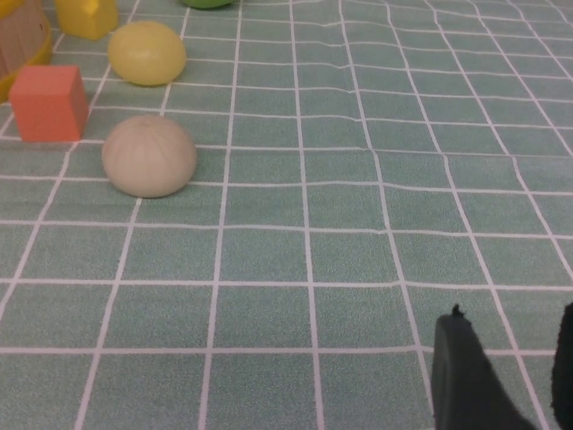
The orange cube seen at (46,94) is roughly 47 mm across.
